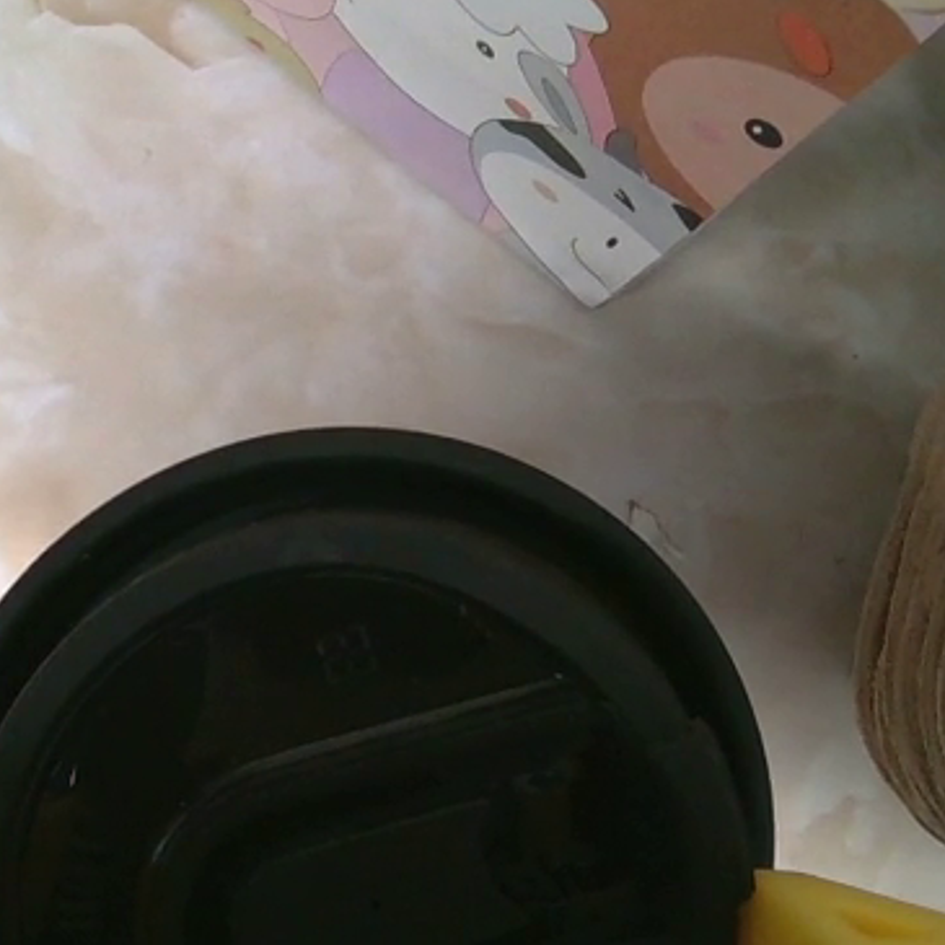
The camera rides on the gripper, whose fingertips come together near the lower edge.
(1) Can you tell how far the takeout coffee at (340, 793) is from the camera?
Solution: About 8.6 centimeters.
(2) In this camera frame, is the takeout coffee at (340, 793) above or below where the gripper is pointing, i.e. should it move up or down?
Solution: It has to go up to point at the takeout coffee at (340, 793).
